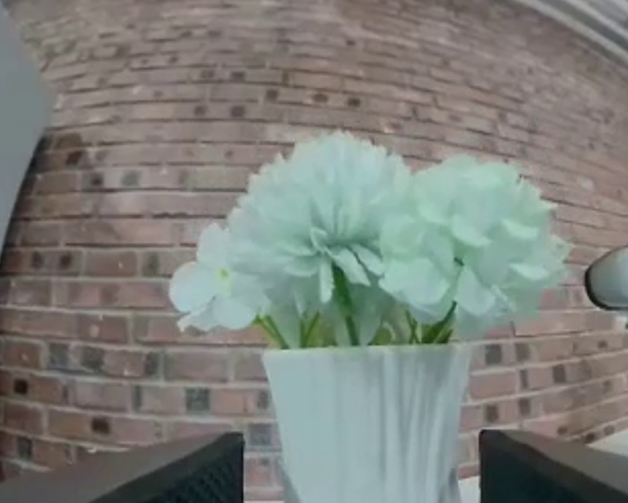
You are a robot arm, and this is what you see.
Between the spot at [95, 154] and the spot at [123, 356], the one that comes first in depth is the spot at [123, 356].
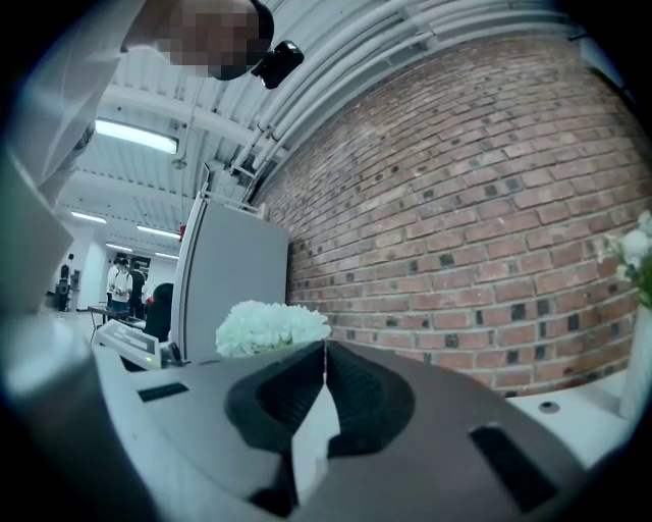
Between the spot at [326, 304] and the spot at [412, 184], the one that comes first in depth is the spot at [412, 184].
